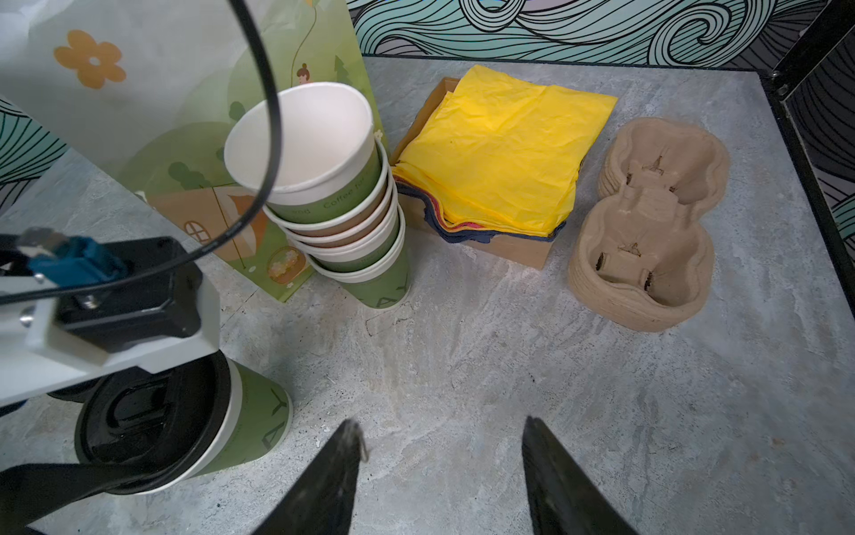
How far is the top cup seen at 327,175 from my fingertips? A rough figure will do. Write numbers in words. Thirteen centimetres.
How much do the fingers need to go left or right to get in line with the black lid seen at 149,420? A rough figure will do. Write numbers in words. Left seventeen centimetres.
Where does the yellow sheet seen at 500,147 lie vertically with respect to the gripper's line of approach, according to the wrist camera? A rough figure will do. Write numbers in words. Up four centimetres.
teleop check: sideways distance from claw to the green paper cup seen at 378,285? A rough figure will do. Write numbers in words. Left five centimetres.
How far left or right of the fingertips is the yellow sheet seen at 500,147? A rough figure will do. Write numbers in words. Right eight centimetres.
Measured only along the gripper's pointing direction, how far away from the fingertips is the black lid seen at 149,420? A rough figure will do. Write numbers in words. Six centimetres.
